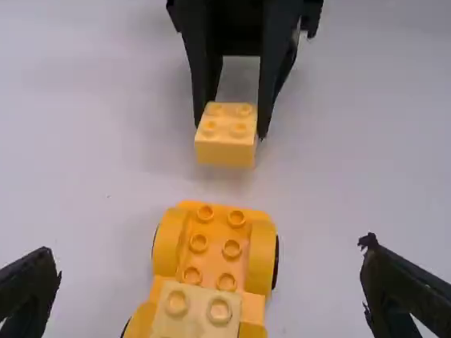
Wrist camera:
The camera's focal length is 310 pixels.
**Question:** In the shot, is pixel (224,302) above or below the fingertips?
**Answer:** Below

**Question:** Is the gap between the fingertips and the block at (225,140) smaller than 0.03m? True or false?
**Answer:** False

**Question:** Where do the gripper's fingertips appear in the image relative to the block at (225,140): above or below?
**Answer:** Below

